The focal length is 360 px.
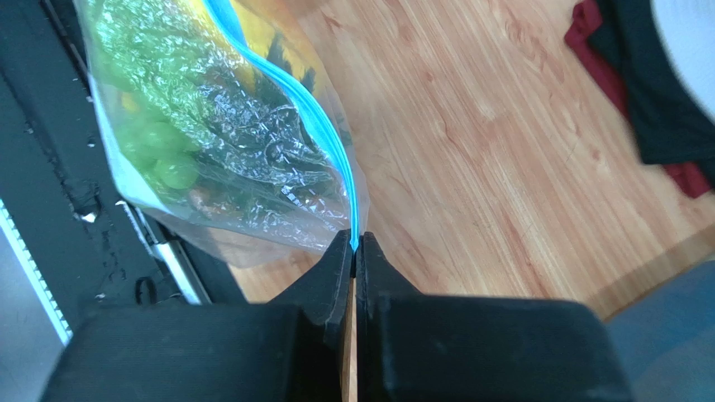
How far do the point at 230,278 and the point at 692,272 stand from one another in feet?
1.38

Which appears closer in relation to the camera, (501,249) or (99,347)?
(99,347)

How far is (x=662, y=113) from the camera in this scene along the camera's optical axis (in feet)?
1.07

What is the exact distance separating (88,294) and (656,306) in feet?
1.65

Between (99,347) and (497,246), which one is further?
(497,246)

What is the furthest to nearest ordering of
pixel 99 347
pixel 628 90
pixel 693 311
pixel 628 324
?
pixel 628 90 → pixel 628 324 → pixel 693 311 → pixel 99 347

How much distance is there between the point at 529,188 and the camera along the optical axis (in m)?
0.35

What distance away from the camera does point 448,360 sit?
0.101 feet

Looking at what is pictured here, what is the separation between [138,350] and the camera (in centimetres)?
3.2

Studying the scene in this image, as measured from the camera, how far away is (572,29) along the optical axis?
35.4cm

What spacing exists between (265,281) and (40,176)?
0.24 metres

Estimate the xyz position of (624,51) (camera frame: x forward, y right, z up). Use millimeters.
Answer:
(325, 248, 136)

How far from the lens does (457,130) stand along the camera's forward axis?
35.4 centimetres

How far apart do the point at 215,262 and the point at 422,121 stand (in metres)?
0.24

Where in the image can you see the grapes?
[160,159]

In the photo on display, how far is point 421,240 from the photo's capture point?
0.35 meters

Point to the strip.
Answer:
(310, 125)

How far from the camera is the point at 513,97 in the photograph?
35.6cm

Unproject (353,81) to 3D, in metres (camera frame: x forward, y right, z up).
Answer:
(0.354, 0.000, 0.117)
